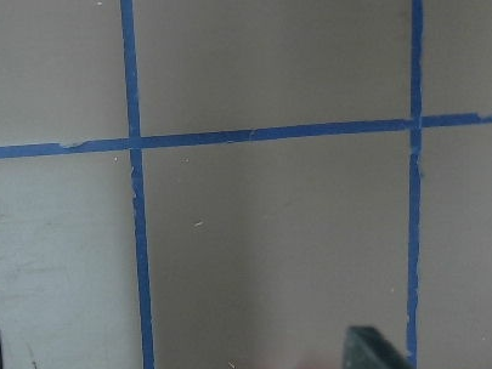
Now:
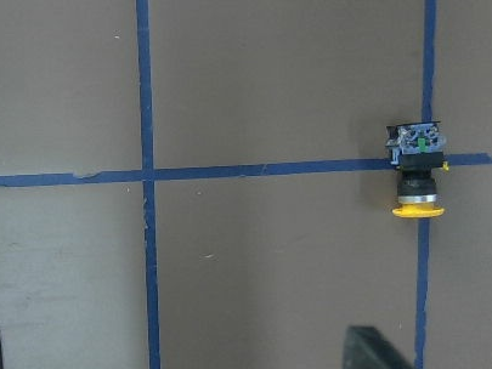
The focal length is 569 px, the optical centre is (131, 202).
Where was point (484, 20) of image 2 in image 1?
out of view
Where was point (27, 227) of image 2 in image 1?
[14, 199]
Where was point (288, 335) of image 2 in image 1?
[280, 301]
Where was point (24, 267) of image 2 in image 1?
[13, 239]
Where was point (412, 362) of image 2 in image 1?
[404, 325]
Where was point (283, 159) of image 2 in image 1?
[271, 124]
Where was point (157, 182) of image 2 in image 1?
[144, 150]
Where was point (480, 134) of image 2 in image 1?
[470, 93]
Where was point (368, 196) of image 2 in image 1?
[358, 159]
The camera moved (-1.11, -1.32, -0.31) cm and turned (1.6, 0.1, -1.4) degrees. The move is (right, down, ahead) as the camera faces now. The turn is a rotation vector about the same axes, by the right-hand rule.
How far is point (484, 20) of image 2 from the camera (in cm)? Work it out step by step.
In image 1: out of view, so can't triangulate
Depth by eye ~ 47.1 cm
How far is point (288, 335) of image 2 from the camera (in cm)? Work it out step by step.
In image 1: (280, 301)
Lens distortion: small
With the camera's turn undone = (280, 301) rotated by (-1.6, -0.1, 1.4) degrees = (277, 321)
Parallax in y = 321 - 335 = -14 px
Pixels from centre = 321 - 202 = 119 px
Depth = (focal length * move down - pixels from centre * move ahead) / parallax = (569 * (-1.32) - 119 * (-0.31)) / (-14) = (-751.08 - (-36.89)) / (-14) = -714.19 / (-14) = 51.0 cm
